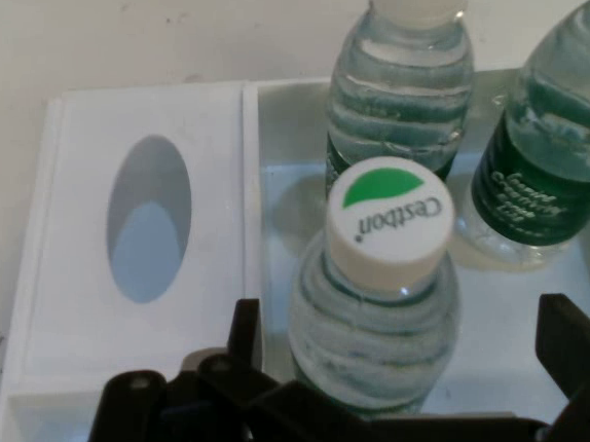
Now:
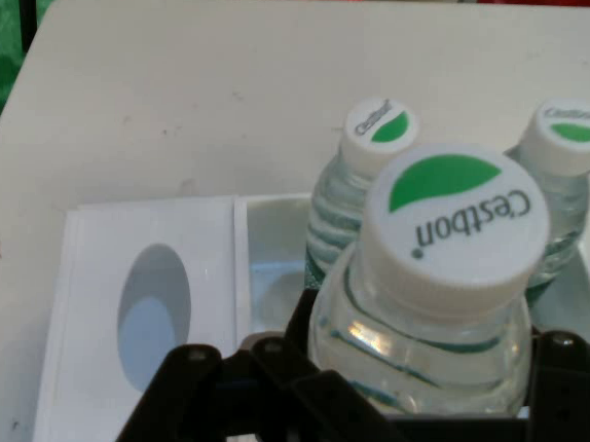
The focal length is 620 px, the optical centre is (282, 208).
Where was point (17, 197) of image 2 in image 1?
[5, 94]
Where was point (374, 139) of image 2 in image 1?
out of view
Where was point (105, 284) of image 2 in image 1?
[92, 182]
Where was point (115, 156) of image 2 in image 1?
[112, 48]
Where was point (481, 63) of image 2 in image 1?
out of view
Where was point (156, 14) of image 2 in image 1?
out of view
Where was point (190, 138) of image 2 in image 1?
[197, 27]
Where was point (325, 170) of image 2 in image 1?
[351, 32]
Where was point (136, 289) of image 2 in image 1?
[131, 190]
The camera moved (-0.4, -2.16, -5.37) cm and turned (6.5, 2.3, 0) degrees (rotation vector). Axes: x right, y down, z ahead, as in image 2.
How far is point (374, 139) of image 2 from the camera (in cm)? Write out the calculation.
In image 1: out of view, so can't triangulate
Depth by eye ≈ 25.7 cm
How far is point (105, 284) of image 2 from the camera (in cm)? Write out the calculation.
In image 1: (92, 182)
Lens distortion: small
Without the rotation = (92, 182) rotated by (-6.5, -2.3, 0) degrees = (64, 253)
Parallax in x = 64 - 105 = -41 px
Pixels from centre = 64 - 282 = -218 px
Depth = (focal length × move right - pixels from centre × move ahead) / parallax = (620 × (-0.4) - (-218) × (-5.37)) / (-41) = (-248 - 1170.66) / (-41) = -1418.66 / (-41) = 34.6 cm
